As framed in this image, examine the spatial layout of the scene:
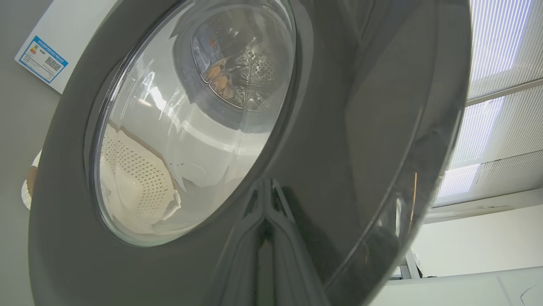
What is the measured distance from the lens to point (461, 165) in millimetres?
1586

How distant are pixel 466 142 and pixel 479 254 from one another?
0.92 m

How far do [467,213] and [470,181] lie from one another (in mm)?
317

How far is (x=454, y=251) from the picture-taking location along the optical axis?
161.4 cm

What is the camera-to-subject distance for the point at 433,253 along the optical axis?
1.67 meters

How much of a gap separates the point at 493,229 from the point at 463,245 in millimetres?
297

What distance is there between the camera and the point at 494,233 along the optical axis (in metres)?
1.58

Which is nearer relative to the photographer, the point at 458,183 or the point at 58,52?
the point at 58,52

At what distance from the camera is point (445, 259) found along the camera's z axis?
160.8cm

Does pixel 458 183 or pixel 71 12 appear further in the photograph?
pixel 458 183

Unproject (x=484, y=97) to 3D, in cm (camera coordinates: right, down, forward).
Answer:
(135.1, -31.6, 123.2)

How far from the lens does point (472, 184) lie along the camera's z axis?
67.26 inches

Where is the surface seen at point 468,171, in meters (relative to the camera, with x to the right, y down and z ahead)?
(1.610, 0.190, 1.611)

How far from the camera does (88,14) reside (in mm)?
311

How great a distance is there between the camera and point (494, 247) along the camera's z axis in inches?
59.77

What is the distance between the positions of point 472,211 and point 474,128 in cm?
89.1
